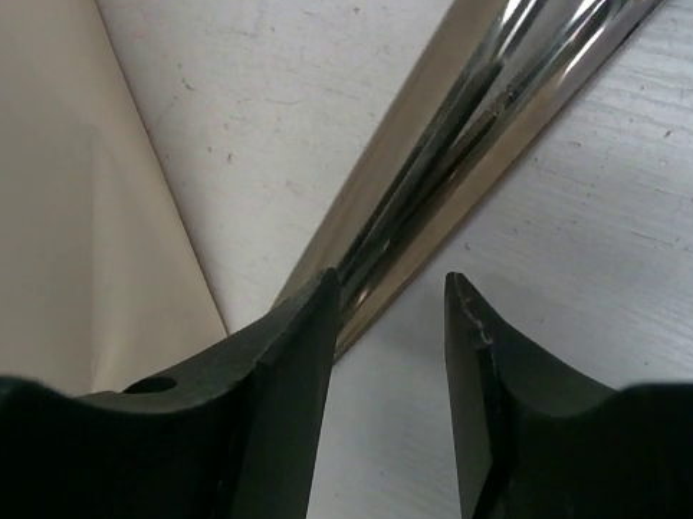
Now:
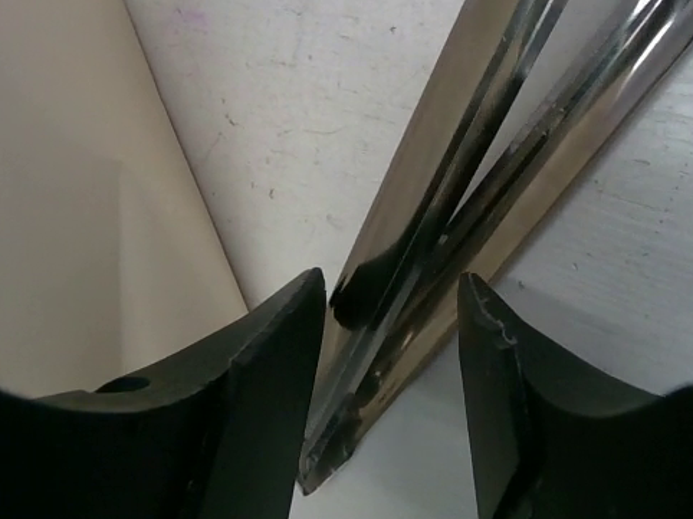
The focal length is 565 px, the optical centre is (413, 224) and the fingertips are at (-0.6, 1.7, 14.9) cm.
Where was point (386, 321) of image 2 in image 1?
[349, 286]
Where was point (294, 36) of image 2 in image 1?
[256, 8]
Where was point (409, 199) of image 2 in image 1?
[383, 176]
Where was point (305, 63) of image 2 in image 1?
[267, 35]
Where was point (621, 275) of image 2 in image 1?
[553, 239]
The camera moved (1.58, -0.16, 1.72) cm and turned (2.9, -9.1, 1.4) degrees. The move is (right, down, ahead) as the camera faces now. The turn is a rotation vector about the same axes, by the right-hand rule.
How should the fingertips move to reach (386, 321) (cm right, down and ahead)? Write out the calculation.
Match in image 1: (349, 286)
Lens distortion: small
Corrected for the turn = (349, 286) rotated by (-2.9, 9.1, -1.4) degrees = (441, 315)
Disparity in x = 441 - 386 = 55 px
Pixels from centre = 441 - 413 = 28 px
Depth = (focal length * move right - pixels from centre * move ahead) / disparity = (565 * 1.58 - 28 * 1.72) / 55 = (892.7 - 48.16) / 55 = 844.54 / 55 = 15.4 cm
Right of the camera = (x - centre x) * depth / focal length = (386 - 413) * 15.4 / 565 = -0.7 cm
Down from the camera = (y - centre y) * depth / focal length = (321 - 224) * 15.4 / 565 = 2.6 cm
From the fingertips = (right, down, depth) - fingertips = (-0.7, 2.6, 15.4) - (-0.6, 1.7, 14.9) = (-0.1, 0.9, 0.5) cm
If I closed now, would that point be between the fingertips? yes
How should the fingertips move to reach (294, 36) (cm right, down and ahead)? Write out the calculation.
Match in image 1: (256, 8)
Lens distortion: small
Corrected for the turn = (256, 8) rotated by (-2.9, 9.1, -1.4) degrees = (347, 49)
Disparity in x = 347 - 294 = 53 px
Pixels from centre = 347 - 413 = -66 px
Depth = (focal length * move right - pixels from centre * move ahead) / disparity = (565 * 1.58 - (-66) * 1.72) / 53 = (892.7 - (-113.52)) / 53 = 1006.22 / 53 = 19.0 cm
Right of the camera = (x - centre x) * depth / focal length = (294 - 413) * 19.0 / 565 = -4.0 cm
Down from the camera = (y - centre y) * depth / focal length = (36 - 224) * 19.0 / 565 = -6.3 cm
From the fingertips = (right, down, depth) - fingertips = (-4.0, -6.3, 19.0) - (-0.6, 1.7, 14.9) = (-3.4, -8.0, 4.1) cm
If I closed now, would that point be between the fingertips? no
